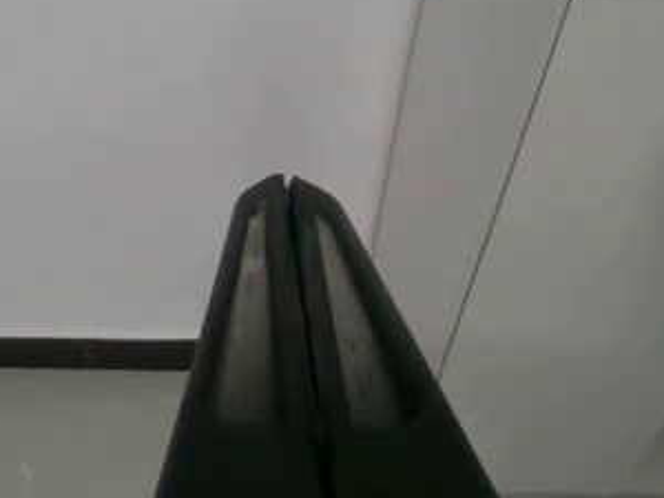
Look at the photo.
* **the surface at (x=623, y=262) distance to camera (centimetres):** 56.0
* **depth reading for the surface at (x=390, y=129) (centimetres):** 77.7
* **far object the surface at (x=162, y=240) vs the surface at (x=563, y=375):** surface at (x=162, y=240)
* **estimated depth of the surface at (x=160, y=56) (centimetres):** 68.3
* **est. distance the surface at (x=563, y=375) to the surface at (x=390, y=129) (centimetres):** 29.4
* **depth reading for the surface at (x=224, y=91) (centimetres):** 71.8
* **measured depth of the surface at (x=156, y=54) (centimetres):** 68.2
